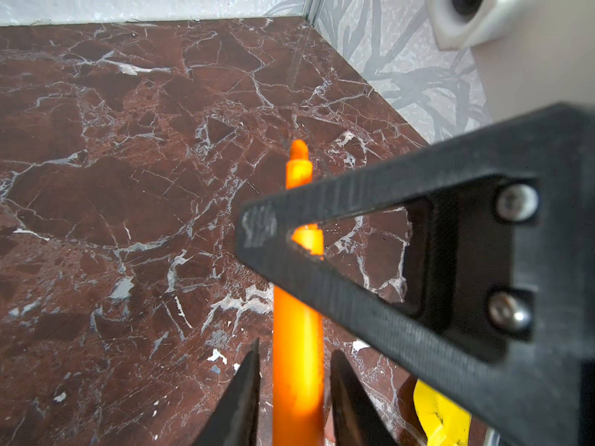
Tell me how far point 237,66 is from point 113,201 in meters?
0.300

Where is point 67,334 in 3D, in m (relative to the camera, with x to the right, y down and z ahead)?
(-0.183, 0.083, 0.198)

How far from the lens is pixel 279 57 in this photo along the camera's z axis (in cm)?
48.6

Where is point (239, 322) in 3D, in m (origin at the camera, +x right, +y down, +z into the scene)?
(-0.056, 0.090, 0.243)

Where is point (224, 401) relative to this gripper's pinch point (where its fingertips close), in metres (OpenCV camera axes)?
(-0.020, -0.002, -0.022)

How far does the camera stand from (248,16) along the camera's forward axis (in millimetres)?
529

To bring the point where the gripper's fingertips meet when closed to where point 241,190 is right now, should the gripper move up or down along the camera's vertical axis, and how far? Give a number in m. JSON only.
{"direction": "up", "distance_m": 0.089}

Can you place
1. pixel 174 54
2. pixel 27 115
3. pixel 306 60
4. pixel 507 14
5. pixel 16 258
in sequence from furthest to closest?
pixel 306 60
pixel 174 54
pixel 27 115
pixel 16 258
pixel 507 14

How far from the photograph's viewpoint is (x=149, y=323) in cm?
21.9

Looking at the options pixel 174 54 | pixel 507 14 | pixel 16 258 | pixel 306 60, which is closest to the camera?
pixel 507 14

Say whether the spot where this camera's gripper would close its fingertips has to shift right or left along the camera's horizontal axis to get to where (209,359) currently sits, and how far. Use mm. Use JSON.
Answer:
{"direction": "left", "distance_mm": 76}

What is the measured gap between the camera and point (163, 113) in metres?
0.330

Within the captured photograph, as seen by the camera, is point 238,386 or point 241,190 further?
point 241,190

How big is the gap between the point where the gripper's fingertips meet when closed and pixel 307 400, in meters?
0.020

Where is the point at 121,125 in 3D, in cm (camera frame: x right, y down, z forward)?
(-21.3, -11.1, 30.1)

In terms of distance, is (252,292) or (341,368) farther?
(252,292)

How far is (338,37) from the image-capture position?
638 mm

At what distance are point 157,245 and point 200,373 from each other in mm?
121

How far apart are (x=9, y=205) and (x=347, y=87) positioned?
526mm

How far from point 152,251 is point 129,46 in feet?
1.026

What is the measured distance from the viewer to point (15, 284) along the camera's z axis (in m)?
0.201

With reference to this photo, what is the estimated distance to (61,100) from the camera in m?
0.290

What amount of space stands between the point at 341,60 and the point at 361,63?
0.303 feet

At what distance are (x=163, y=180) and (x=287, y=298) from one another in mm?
263

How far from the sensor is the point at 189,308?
23.5 centimetres

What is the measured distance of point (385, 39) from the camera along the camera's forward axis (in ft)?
1.860

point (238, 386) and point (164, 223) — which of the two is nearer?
point (238, 386)
